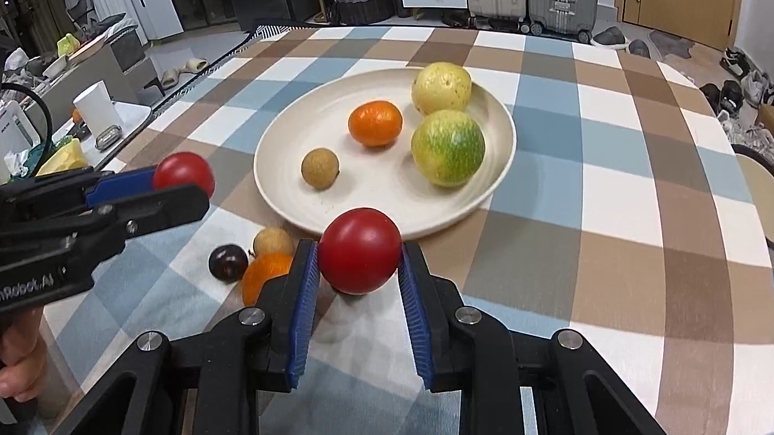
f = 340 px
**Question:** Would light from a torch held at the dark plum have to travel right or left across the picture to reach the yellow-green fruit located at column 448, row 147?
**Answer:** right

**Question:** If I'm facing the camera, should I look to my left or right of the dark plum to find the yellow-green fruit located at column 448, row 147?
**Answer:** left

